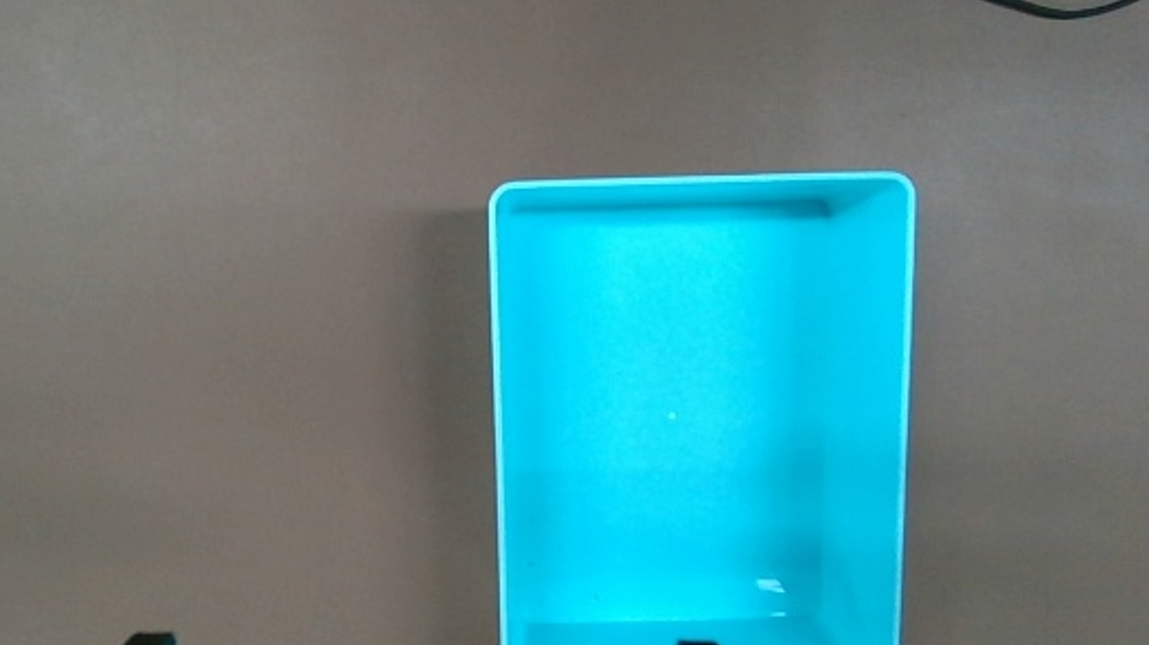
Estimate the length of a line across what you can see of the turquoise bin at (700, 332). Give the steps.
Real size ≈ 25.9 cm
Opposite edges: (496, 446), (904, 438)
Size in the image = sqrt((904 - 496)^2 + (446 - 438)^2) = 408 px
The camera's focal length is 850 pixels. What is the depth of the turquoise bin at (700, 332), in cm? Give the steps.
Depth = focal length * real size / size in the image = 850 * 25.9 / 408 = 54.0 cm
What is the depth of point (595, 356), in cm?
58.7
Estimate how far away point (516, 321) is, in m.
0.584
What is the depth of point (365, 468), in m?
0.594
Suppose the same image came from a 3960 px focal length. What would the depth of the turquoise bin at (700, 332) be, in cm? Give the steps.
Depth = focal length * real size / size in the image = 3960 * 25.9 / 408 = 251.4 cm
